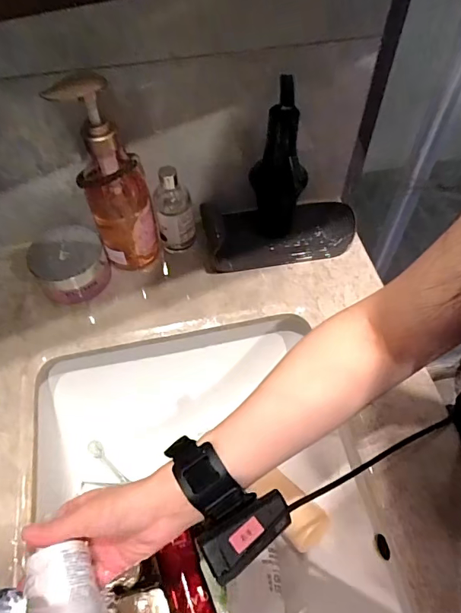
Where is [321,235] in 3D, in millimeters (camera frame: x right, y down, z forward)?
(121, -94, 591)

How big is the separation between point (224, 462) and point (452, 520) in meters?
0.230

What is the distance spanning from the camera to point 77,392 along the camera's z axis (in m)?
0.564

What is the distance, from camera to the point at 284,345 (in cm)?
58.6

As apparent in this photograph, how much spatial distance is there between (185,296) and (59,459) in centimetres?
26.3

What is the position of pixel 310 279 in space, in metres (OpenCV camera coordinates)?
(0.100, -0.034, 0.552)

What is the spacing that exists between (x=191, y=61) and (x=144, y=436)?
1.492ft

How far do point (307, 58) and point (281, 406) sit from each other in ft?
1.172

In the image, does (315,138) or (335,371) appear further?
(315,138)

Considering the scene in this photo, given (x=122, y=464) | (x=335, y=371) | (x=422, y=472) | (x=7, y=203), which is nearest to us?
(x=335, y=371)

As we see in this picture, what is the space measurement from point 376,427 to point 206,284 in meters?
0.254

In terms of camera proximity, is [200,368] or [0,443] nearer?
[0,443]

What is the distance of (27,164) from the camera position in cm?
49.6

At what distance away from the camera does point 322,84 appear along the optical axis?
48.6 centimetres

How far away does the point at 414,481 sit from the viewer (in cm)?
41.6

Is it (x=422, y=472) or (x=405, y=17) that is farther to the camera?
(x=405, y=17)

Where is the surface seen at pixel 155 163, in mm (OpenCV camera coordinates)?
(-91, -173, 541)

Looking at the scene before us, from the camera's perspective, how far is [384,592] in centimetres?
43.0

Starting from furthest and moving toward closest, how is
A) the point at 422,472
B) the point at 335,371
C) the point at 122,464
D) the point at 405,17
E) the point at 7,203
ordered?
the point at 122,464 → the point at 7,203 → the point at 405,17 → the point at 422,472 → the point at 335,371

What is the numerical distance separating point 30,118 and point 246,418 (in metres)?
0.374

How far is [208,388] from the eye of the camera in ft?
1.973

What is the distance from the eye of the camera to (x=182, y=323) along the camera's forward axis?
1.707 ft

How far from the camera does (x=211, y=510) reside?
1.068ft
